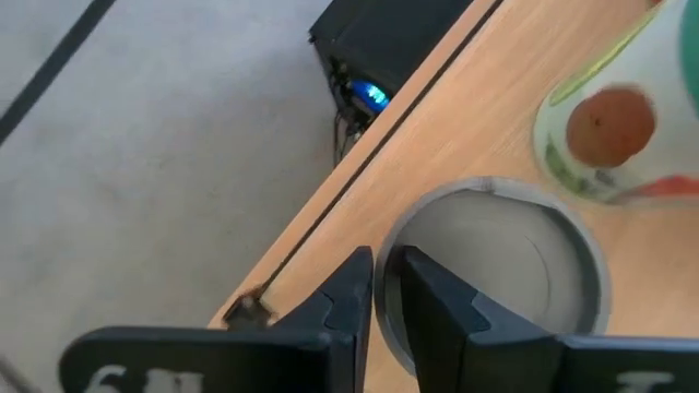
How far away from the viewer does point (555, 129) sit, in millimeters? 133 mm
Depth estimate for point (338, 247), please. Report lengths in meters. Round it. 0.15 m
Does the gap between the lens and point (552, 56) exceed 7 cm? Yes
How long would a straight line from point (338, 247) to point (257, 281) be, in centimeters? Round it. 4 cm
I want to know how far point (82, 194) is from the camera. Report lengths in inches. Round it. 40 in
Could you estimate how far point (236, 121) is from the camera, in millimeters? 990 mm
